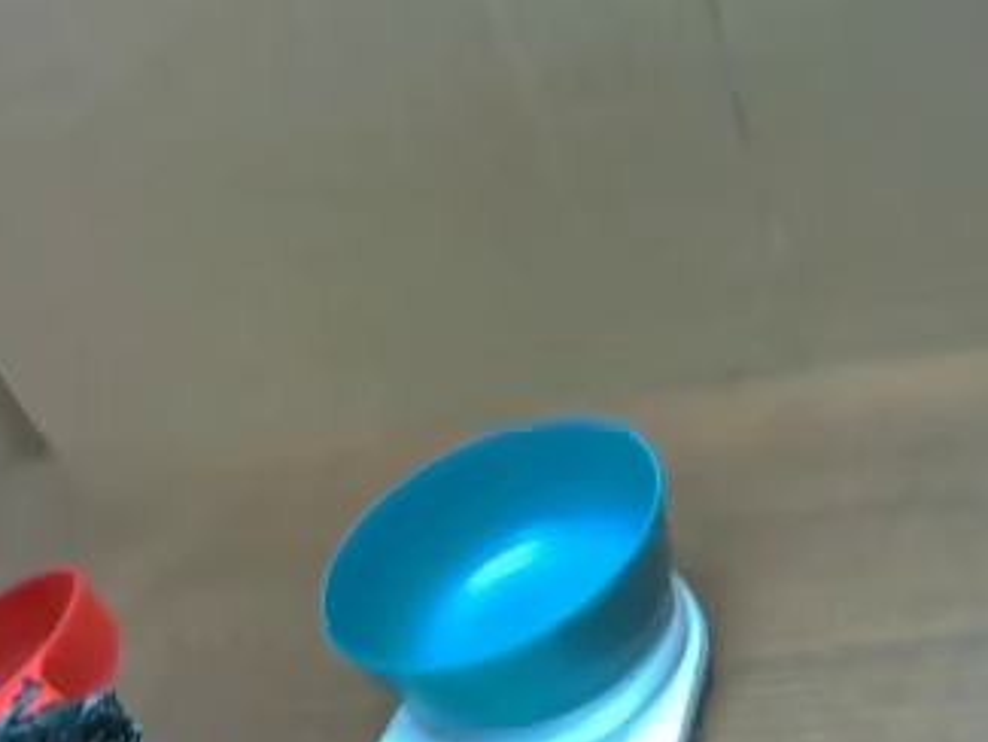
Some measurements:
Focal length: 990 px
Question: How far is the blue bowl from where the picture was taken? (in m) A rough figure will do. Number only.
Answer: 0.52

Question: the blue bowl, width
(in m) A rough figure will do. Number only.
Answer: 0.16

